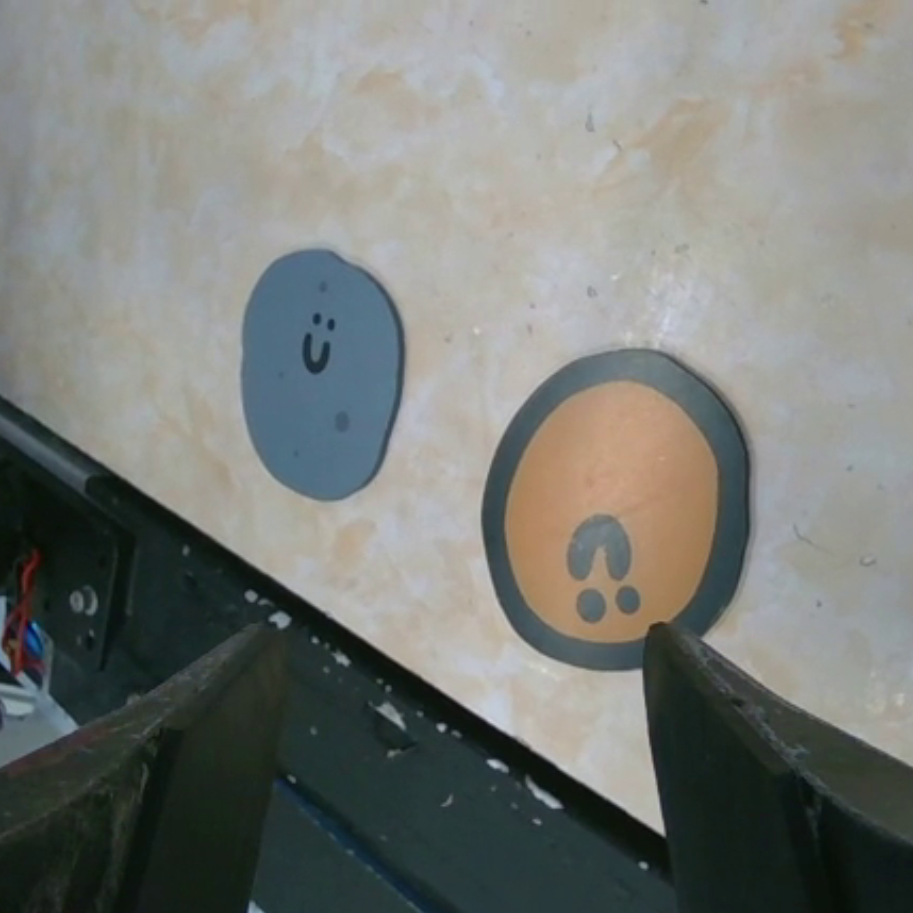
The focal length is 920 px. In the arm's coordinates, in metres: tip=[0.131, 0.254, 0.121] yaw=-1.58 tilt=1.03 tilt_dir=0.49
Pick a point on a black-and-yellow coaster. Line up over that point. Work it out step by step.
Black-and-yellow coaster: pixel (616, 507)
Spot straight below the gripper: (738, 588)
Error right in the picture ≈ -0.034 m
Error up in the picture ≈ 0.020 m
Picture right, in the arm's axes = (cos(yaw), sin(yaw)) = (cos(-1.58), sin(-1.58)) = (-0.009, -1.000)
Picture up, in the arm's axes = (-sin(yaw), cos(yaw)) = (1.000, -0.009)
Move = error right * picture right + error up * picture up = -0.034 * (-0.009, -1.000) + 0.020 * (1.000, -0.009) = (0.020, 0.034) m
Goal = tip + move = (0.131, 0.254) + (0.020, 0.034) = (0.151, 0.288) m
Length of the move = sqrt(0.020^2 + 0.034^2) = 0.039 m
Lined up before moving (within 0.02 m)? 0.039 >= 0.02, so no
